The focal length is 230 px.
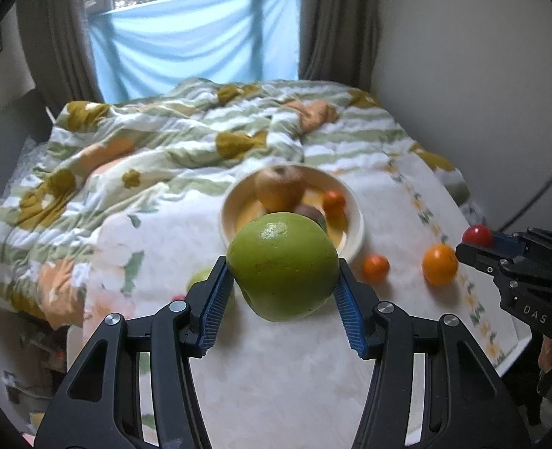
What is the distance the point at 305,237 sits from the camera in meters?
0.09

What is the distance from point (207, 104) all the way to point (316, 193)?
32.43 inches

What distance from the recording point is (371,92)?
3.885ft

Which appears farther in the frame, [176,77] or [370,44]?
[176,77]

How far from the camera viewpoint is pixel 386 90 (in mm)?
1045

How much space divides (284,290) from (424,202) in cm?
39.5

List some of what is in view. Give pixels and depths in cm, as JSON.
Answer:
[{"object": "large green apple", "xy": [282, 265], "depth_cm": 8.6}]

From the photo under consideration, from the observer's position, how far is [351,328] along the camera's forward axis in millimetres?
80

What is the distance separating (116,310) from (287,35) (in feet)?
5.11

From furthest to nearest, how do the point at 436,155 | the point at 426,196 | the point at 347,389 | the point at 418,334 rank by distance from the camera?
the point at 436,155 > the point at 426,196 > the point at 347,389 > the point at 418,334

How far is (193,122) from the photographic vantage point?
0.78m

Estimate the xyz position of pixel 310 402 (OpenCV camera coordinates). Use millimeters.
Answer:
(35, 199, 199)

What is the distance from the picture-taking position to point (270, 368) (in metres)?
0.23

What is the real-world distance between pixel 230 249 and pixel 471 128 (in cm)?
98.5

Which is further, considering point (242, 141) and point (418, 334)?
point (242, 141)

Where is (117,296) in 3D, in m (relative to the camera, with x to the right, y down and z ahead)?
(-0.224, 0.107, 0.262)

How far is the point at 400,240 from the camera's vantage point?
1.055ft

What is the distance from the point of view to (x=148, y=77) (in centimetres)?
107.4
